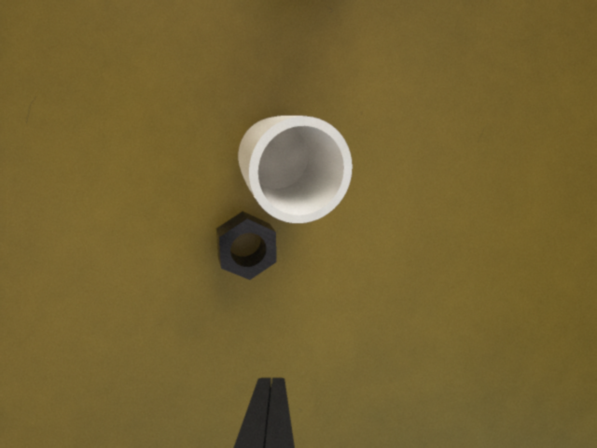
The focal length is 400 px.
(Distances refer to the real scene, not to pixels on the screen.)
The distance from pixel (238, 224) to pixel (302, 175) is 48 millimeters.
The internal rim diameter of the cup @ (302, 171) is 41 millimeters.
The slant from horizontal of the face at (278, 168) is 0°.
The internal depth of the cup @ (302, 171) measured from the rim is 49 millimeters.
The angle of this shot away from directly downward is 24°.
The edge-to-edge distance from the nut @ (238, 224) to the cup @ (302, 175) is 14 millimeters.
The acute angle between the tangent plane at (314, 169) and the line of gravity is 4°.
